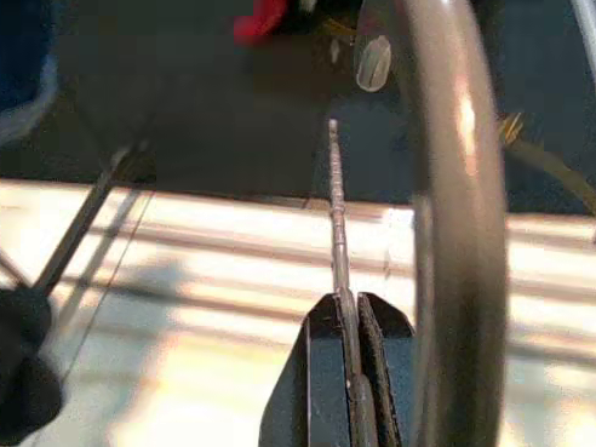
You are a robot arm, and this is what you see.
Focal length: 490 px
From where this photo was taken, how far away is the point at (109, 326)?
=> Its depth is about 0.923 m.
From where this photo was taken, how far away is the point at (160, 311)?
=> Its depth is about 0.930 m.
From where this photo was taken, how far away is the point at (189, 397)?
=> Its depth is about 0.839 m.
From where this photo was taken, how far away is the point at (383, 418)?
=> Its depth is about 0.065 m.
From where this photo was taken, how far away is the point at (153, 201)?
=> Its depth is about 1.104 m.
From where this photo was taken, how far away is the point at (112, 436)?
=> Its depth is about 0.820 m.
